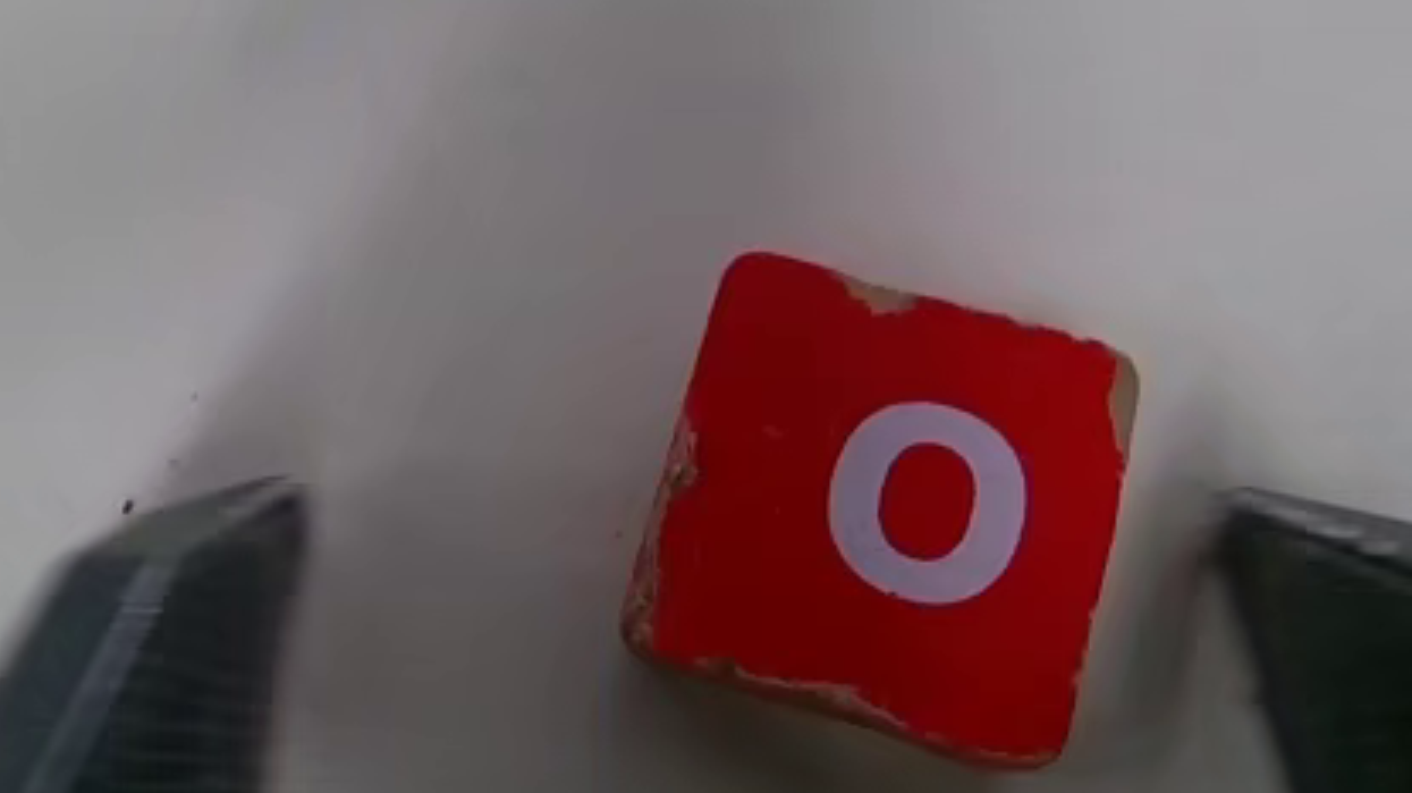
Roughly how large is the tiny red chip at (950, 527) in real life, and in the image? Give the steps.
True size ≈ 3.1 cm
Edge pixels: (673, 448), (1105, 571)
Size in pixels = sqrt((1105 - 673)^2 + (571 - 448)^2) = 449 px
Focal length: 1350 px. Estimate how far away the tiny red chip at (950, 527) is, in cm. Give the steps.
Depth = focal length * true size / size in pixels = 1350 * 3.1 / 449 = 9.3 cm
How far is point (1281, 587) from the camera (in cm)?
8.4
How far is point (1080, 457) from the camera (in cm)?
9.4
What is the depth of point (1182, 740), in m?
0.099
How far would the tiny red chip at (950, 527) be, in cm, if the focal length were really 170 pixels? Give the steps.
Depth = focal length * true size / size in pixels = 170 * 3.1 / 449 = 1.2 cm
